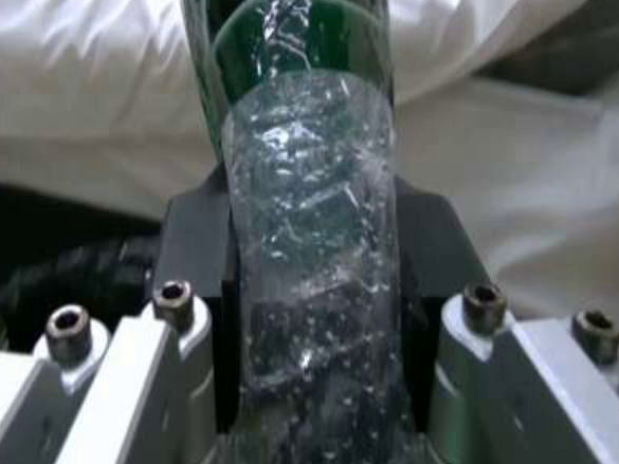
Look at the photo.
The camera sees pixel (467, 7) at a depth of 23.1 inches.
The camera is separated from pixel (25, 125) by 23.1 inches.
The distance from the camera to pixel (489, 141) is 24.6 inches.
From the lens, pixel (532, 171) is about 24.7 inches away.
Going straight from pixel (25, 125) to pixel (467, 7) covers 20.8 inches.
